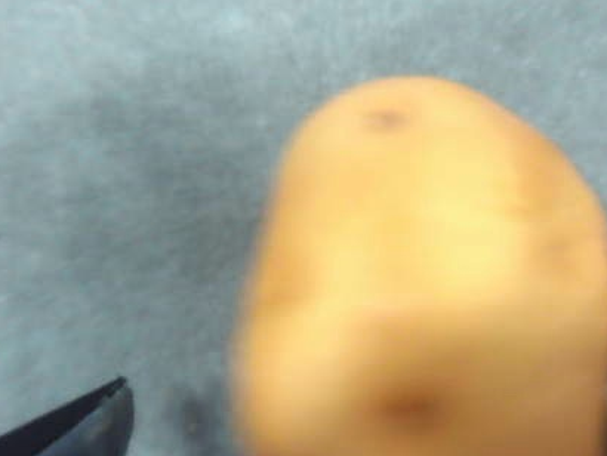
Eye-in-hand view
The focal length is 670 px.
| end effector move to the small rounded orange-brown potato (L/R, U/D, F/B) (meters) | 0.006 to the right; 0.029 up; 0.021 back |
